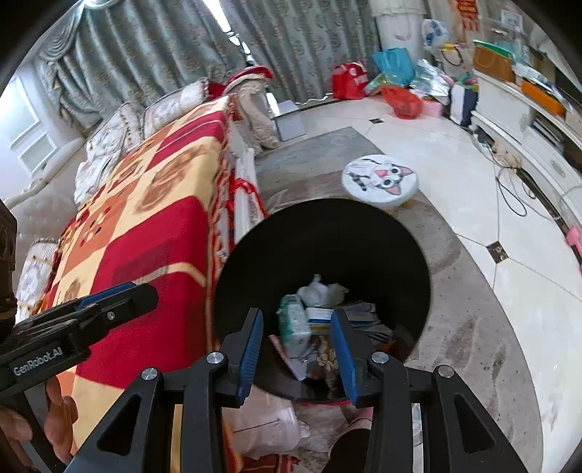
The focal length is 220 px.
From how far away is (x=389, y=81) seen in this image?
47.42 inches

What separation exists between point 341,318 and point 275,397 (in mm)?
400

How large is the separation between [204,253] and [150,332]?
4.95 inches

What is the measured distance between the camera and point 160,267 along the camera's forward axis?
0.236m

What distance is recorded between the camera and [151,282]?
0.227 metres

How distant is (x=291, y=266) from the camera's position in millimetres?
298

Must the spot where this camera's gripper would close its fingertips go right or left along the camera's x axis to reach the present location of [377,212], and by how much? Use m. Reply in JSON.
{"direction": "right", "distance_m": 0.083}

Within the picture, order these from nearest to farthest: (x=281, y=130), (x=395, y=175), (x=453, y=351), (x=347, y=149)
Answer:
(x=453, y=351) < (x=395, y=175) < (x=347, y=149) < (x=281, y=130)

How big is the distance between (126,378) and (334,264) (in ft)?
0.980

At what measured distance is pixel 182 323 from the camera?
0.190 m

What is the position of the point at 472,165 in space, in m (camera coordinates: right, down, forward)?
(0.921, -0.479, 0.802)

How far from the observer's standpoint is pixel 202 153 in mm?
398

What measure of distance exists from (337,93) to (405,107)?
2.286 ft

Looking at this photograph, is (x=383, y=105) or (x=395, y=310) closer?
(x=395, y=310)

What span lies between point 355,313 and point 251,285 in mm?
159

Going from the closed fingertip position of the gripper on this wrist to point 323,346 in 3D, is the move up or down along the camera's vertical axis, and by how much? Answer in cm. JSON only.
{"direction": "down", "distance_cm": 7.7}

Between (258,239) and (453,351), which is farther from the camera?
(453,351)

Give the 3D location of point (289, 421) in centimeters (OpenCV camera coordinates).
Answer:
(-0.7, 34.1, 38.2)

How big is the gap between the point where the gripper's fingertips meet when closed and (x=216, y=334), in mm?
94

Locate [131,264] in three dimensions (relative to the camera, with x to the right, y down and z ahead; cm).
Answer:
(-23.3, 0.8, 26.3)

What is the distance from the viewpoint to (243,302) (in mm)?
247

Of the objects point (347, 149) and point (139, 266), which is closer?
point (139, 266)

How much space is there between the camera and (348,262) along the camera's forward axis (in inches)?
11.64

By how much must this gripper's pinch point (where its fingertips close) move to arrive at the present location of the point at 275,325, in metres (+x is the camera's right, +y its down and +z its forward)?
(-0.025, 0.058, 0.176)

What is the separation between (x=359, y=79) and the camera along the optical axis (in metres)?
1.390

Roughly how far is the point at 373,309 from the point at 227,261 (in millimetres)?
229

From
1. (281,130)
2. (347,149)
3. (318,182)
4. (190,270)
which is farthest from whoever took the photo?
(281,130)
